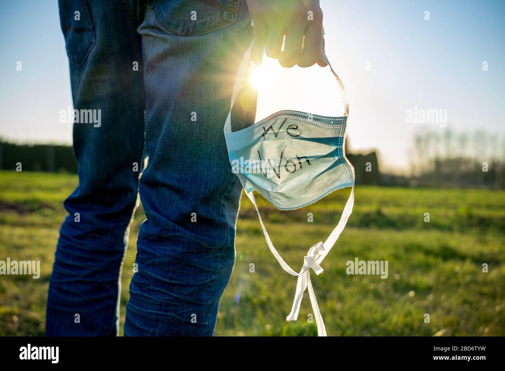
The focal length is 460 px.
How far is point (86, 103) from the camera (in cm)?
70.3
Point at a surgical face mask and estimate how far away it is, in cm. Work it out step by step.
Pixel: (293, 171)
Opposite edges: (252, 42), (325, 335)
Size in the image = √((325 − 252)² + (335 − 42)²) = 302 px
Physical size ≈ 41.8 cm
Depth = focal length × physical size / size in the image = 460 × 41.8 / 302 = 63.7 cm
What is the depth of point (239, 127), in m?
0.61
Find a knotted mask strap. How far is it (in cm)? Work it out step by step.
Pixel: (309, 261)
Opposite edges: (318, 335), (353, 186)
Size in the image = √((353 − 318)² + (335 − 186)²) = 153 px
Physical size ≈ 19.7 cm
Depth = focal length × physical size / size in the image = 460 × 19.7 / 153 = 59.2 cm
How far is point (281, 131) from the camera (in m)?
0.64
